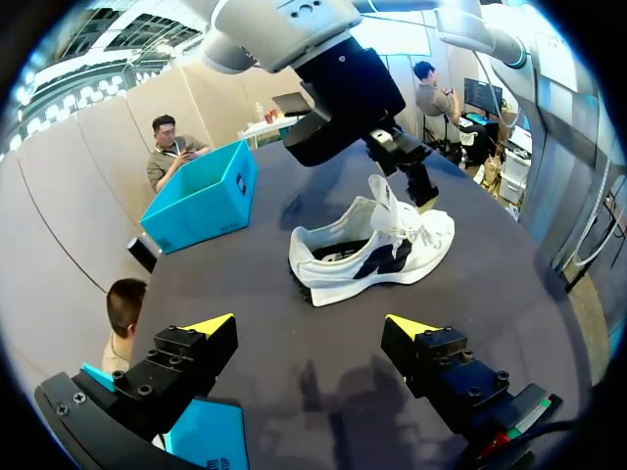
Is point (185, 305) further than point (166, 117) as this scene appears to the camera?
No

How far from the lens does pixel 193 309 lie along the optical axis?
36.2 centimetres

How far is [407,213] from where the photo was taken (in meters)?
0.266

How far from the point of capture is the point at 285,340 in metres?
0.288

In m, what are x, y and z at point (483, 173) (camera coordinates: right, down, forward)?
(1.776, -0.685, 1.506)

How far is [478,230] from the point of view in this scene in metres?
0.329

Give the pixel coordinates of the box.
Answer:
(202,195)

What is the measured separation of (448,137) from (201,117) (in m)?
2.859

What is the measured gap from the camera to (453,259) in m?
0.306

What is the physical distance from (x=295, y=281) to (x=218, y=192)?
26.3cm

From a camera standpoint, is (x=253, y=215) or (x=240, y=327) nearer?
(x=240, y=327)

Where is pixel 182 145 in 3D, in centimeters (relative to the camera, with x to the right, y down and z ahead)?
(-113.6, -83.6, 143.2)

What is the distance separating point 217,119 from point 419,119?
236.2 cm

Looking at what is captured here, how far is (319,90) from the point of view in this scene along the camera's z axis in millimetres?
125

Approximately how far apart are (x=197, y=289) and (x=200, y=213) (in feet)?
0.598

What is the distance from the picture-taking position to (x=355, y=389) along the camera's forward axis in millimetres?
215

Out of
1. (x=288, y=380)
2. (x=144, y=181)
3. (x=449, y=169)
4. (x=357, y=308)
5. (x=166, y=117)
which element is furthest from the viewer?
(x=144, y=181)

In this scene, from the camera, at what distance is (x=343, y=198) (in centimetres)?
50.0

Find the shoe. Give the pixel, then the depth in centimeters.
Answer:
[378,250], 26.5 centimeters
